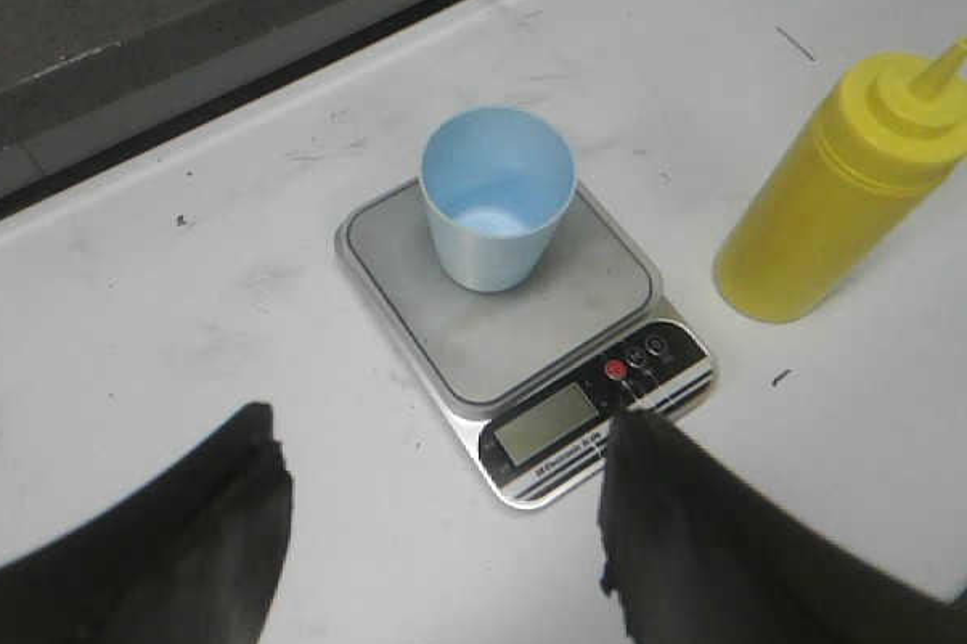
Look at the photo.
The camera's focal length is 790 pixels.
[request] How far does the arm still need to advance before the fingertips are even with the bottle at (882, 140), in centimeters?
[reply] 23.4cm
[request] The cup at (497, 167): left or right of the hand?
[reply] right
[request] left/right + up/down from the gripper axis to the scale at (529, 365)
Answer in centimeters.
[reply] 4.4cm to the right / 11.5cm down
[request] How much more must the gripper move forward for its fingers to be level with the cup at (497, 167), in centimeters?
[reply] 30.5cm
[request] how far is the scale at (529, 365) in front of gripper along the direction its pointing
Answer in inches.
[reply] 11.0in
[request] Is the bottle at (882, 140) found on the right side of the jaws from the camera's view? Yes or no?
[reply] yes
